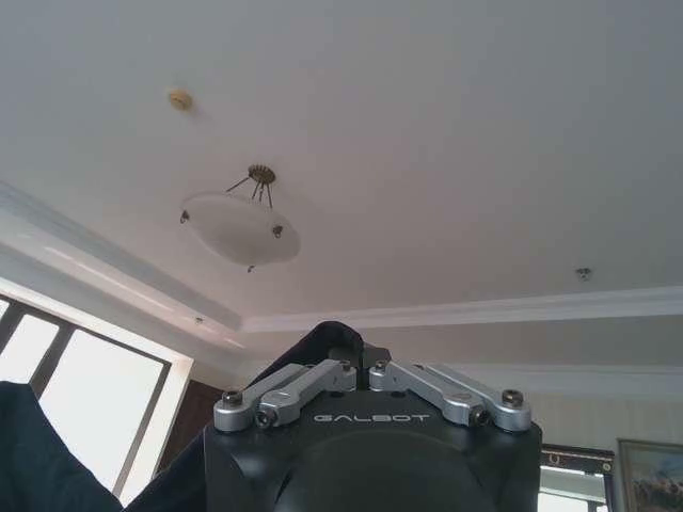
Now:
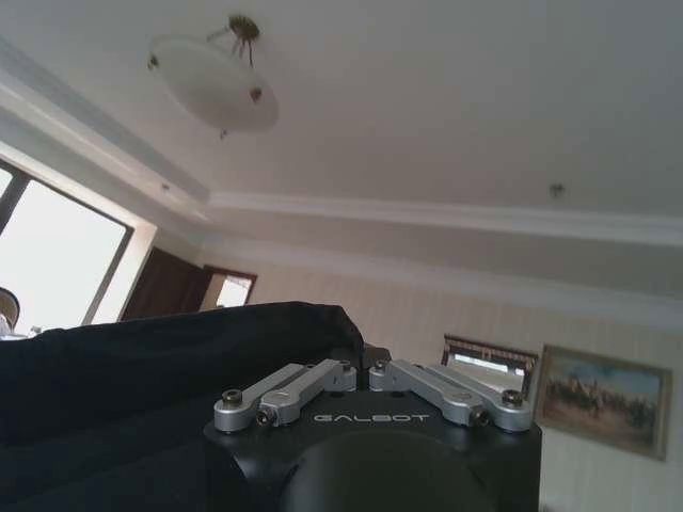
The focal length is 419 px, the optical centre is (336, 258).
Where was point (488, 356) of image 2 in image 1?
[556, 459]
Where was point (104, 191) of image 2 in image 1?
[142, 331]
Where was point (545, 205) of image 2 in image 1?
[577, 289]
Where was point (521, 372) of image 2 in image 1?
[600, 475]
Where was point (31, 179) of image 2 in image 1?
[76, 329]
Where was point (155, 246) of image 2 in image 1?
[192, 379]
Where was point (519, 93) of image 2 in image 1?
[522, 193]
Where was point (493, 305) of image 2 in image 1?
[548, 400]
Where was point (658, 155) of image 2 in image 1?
[678, 228]
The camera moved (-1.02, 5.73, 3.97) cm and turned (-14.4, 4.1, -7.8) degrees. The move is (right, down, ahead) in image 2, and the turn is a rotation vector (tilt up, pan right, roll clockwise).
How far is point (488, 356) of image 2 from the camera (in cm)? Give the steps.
In image 1: (556, 459)
Lens distortion: small
Corrected for the turn = (556, 459) rotated by (14.4, -4.1, 7.8) degrees = (483, 360)
Shift in x = 483 - 488 = -5 px, too small to triangulate
Depth by eye ≈ 336.6 cm
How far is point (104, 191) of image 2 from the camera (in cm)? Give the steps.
In image 1: (142, 331)
Lens distortion: small
Corrected for the turn = (142, 331) rotated by (14.4, -4.1, 7.8) degrees = (104, 196)
Shift in y = 196 - 191 = 5 px, too small to triangulate
Depth by eye ≈ 427.6 cm
